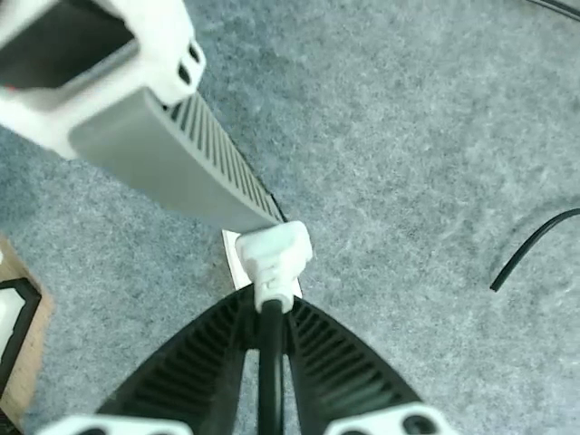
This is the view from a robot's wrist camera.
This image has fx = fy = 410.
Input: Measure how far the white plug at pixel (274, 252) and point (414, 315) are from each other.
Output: ~0.118 m
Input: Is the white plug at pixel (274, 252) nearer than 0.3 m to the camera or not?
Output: Yes
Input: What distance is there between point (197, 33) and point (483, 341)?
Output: ~0.217 m
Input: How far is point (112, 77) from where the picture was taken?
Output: ~0.080 m
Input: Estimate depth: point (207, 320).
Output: ~0.107 m
